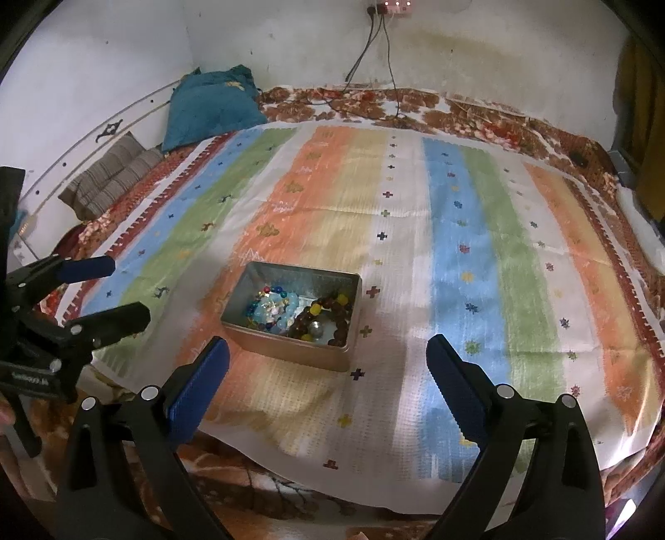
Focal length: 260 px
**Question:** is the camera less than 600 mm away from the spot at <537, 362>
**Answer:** yep

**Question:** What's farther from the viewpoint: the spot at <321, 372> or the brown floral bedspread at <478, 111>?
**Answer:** the brown floral bedspread at <478, 111>

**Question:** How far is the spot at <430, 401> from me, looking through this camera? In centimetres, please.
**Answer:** 23.9 cm

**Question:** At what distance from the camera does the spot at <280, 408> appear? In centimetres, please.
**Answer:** 24.5 cm

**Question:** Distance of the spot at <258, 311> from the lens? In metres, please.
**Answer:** 0.322 m

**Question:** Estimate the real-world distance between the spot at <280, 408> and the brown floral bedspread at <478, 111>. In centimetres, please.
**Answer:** 106.7 cm

